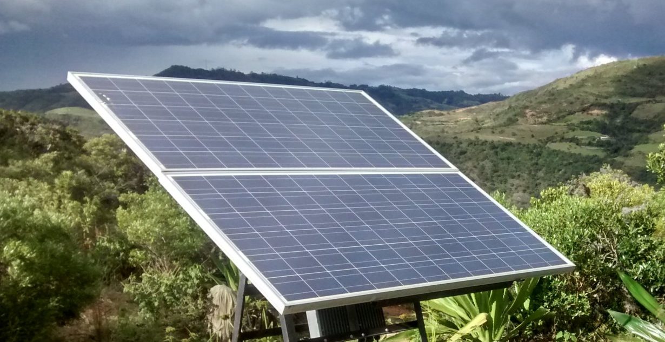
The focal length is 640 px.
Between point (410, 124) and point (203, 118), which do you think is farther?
point (410, 124)

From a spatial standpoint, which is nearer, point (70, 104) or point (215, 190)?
point (215, 190)

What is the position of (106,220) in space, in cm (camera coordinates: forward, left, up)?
(2095, 743, -162)

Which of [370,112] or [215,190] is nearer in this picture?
[215,190]

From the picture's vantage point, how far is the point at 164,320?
14250mm

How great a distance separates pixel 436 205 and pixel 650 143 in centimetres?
5015

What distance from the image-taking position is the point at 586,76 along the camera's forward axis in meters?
73.9

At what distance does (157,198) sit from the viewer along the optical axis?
17.3m

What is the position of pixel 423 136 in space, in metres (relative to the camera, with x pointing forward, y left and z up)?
(57.78, -8.20, 3.09)

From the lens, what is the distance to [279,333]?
24.7 feet

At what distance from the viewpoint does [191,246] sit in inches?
625

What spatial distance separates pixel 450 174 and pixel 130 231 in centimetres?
963

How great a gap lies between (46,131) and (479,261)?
905 inches

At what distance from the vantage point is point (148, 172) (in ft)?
84.8

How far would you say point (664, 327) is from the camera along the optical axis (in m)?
10.1

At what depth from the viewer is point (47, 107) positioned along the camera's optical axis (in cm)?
4659

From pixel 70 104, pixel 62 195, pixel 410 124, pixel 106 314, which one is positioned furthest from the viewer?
pixel 410 124

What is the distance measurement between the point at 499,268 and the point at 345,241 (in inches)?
66.7

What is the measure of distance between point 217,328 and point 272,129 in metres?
6.28

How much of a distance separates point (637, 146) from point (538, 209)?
43.6 metres

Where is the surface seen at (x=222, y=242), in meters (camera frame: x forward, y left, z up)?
(5.41, 0.93, -0.61)

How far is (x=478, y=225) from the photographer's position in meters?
7.61

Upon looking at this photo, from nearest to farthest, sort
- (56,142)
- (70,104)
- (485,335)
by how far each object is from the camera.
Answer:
(485,335) → (56,142) → (70,104)
